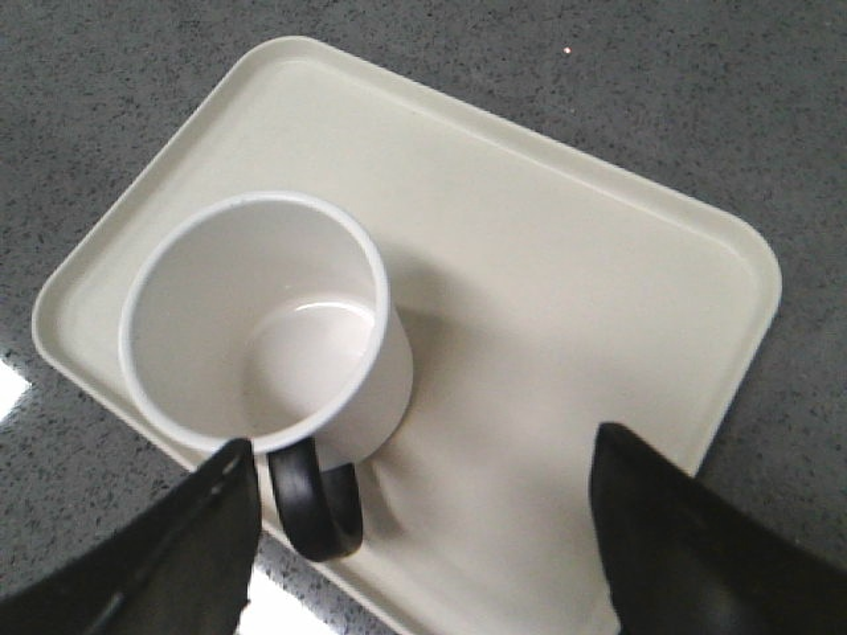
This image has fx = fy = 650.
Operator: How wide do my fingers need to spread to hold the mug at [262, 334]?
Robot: About 115 millimetres.
